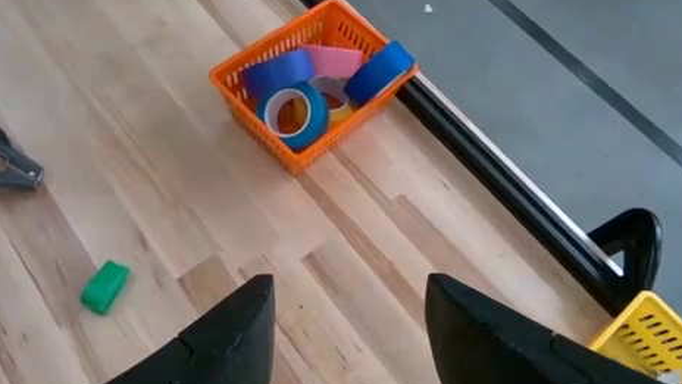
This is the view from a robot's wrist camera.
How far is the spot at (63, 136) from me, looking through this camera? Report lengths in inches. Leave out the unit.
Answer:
16.1
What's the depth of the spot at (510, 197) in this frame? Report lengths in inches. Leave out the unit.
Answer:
17.5
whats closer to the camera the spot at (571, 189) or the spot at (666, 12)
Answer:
spot at (571, 189)
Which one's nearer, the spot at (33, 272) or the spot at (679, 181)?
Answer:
spot at (33, 272)
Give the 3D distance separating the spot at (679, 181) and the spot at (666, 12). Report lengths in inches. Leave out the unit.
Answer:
32.9
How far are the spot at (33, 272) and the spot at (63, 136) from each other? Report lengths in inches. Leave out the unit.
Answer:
5.0
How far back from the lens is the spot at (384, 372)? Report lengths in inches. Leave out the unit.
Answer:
14.2
